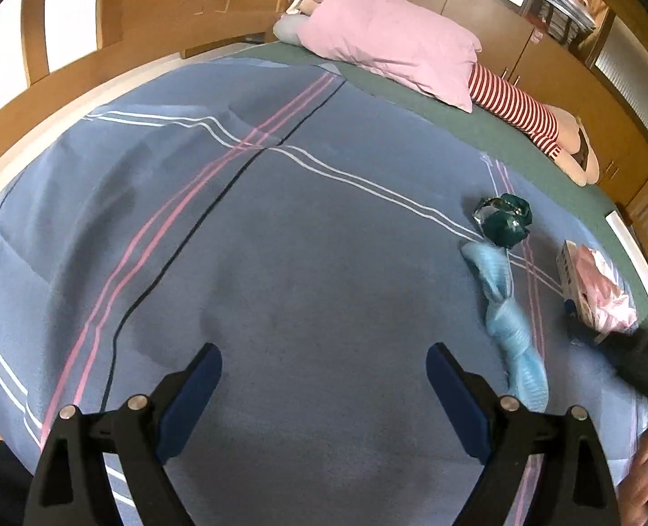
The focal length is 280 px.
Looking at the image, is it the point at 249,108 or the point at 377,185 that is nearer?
the point at 377,185

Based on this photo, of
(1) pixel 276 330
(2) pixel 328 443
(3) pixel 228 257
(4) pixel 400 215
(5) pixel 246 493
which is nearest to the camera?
(5) pixel 246 493

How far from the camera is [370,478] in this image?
0.120 metres

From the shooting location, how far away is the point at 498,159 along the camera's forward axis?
444mm

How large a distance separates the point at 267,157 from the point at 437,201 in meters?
0.186

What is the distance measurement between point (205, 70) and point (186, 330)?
0.480 meters

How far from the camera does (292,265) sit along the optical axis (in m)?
0.195

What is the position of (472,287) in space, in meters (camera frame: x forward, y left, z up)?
(0.224, -0.133, -0.021)

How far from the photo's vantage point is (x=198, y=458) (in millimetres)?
108

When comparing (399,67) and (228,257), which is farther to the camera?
(399,67)

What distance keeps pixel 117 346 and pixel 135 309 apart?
0.091 feet

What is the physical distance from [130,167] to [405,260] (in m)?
0.269

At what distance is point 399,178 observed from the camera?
0.290m

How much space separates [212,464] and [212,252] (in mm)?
138

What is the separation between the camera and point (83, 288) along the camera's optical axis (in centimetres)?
14.0

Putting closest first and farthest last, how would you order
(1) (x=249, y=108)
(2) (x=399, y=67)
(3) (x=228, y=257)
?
(3) (x=228, y=257), (1) (x=249, y=108), (2) (x=399, y=67)

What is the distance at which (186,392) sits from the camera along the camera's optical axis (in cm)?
7.7

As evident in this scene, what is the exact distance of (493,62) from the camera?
797 mm

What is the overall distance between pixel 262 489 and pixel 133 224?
0.203 metres

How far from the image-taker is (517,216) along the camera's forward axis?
23.3cm

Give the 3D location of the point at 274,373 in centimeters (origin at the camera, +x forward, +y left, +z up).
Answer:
(14.9, 2.9, -6.3)

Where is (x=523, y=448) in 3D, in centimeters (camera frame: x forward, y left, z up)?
(4.5, -5.1, -4.7)
